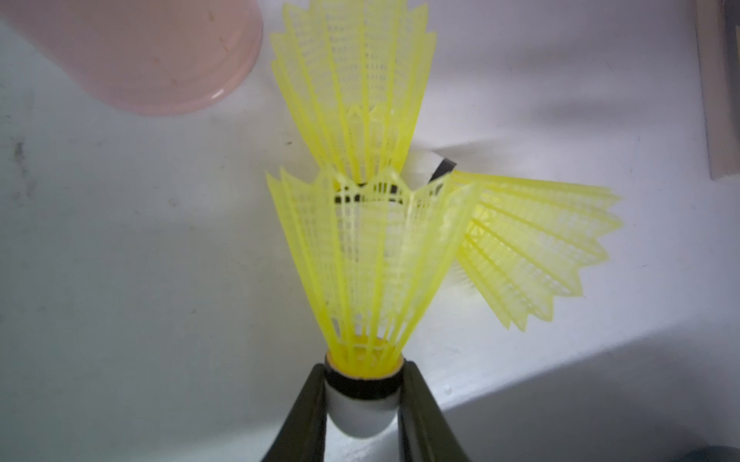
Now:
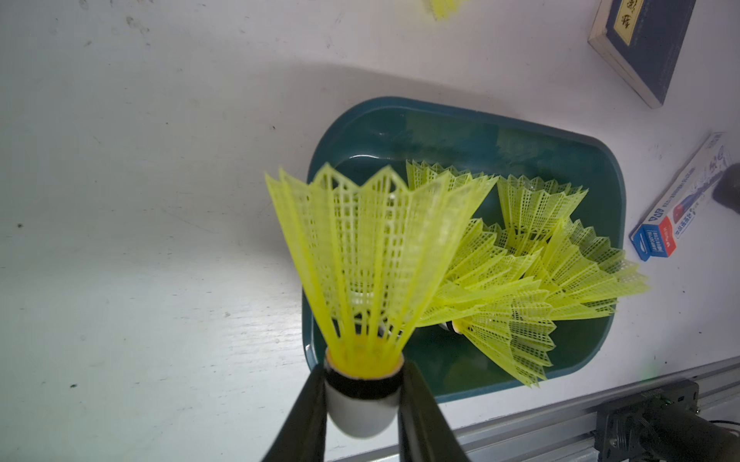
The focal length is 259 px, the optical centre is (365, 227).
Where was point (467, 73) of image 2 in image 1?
[564, 340]
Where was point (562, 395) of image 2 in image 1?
out of view
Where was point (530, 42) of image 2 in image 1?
[635, 233]
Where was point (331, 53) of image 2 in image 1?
[355, 447]
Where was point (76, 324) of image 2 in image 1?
out of view
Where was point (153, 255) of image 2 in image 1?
out of view
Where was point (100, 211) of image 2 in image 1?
out of view
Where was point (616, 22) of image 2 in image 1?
out of view
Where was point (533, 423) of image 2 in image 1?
out of view
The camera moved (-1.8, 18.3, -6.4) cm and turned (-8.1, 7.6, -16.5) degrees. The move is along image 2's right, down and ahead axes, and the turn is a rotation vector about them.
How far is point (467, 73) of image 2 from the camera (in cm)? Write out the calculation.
Same point in image 1: (564, 340)
Lens distortion: small, but non-square pixels can throw off triangulation
Depth by eye ≈ 22.0 cm
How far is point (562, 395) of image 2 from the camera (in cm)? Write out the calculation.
Same point in image 1: out of view, so can't triangulate
Depth by eye ≈ 29.3 cm
